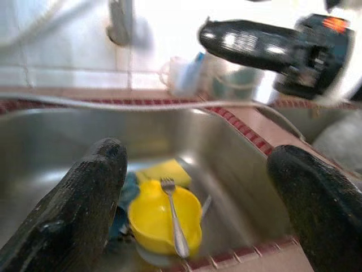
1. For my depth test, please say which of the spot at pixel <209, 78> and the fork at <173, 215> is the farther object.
The spot at pixel <209, 78>.
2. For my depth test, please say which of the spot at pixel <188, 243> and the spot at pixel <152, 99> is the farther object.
The spot at pixel <152, 99>.
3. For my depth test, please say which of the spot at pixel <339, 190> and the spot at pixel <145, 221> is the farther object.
The spot at pixel <145, 221>.
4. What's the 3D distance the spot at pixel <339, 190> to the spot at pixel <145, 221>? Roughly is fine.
12 inches.
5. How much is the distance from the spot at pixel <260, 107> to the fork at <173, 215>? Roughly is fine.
12 inches.
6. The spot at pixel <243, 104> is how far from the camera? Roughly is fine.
19 inches.
